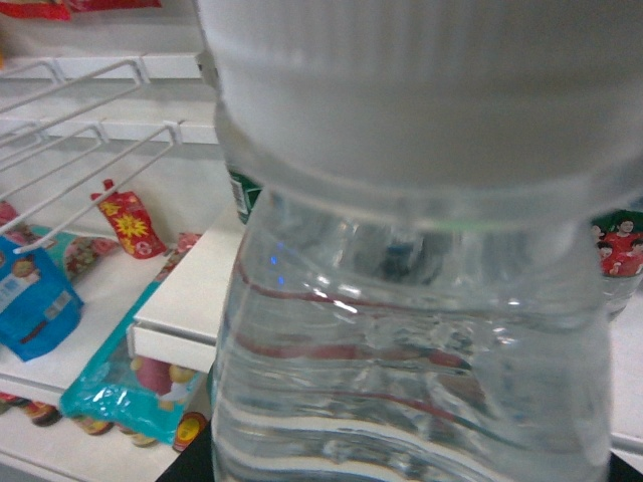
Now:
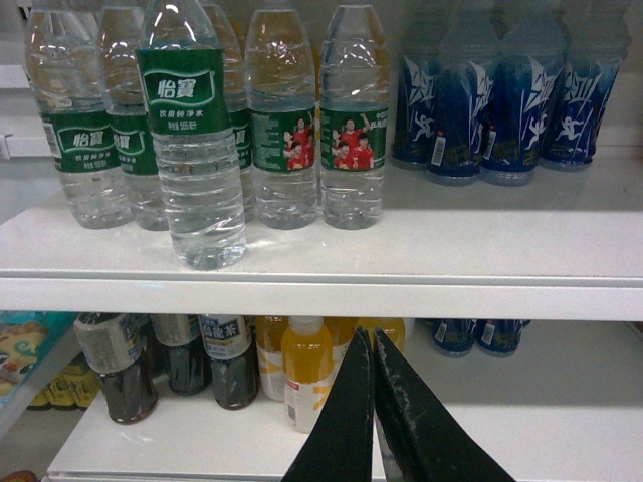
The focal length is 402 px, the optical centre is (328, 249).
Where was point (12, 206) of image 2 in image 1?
[182, 183]
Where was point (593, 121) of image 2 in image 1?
out of view
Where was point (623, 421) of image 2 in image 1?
out of view
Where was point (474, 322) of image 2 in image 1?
out of view
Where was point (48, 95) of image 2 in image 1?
[240, 155]
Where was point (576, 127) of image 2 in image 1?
out of view
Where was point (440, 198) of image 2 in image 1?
out of view
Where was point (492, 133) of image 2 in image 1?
out of view
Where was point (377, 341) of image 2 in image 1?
on the gripper
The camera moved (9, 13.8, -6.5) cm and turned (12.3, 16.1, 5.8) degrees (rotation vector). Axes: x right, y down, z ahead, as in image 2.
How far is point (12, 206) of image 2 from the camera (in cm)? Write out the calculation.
In image 1: (182, 183)
Lens distortion: small
Without the rotation = (182, 183) rotated by (-12.3, -16.1, -5.8) degrees = (35, 290)
Disparity in y = 290 - 206 = 84 px
Pixels from centre = 290 - 249 = 41 px
Depth = (focal length · move down - pixels from centre · move ahead) / disparity = (402 · 13.8 - 41 · (-6.5)) / 84 = (5547.6 - (-266.5)) / 84 = 5814.1 / 84 = 69.2 cm
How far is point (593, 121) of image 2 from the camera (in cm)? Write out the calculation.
In image 1: out of view, so can't triangulate
Depth by eye ≈ 52.3 cm
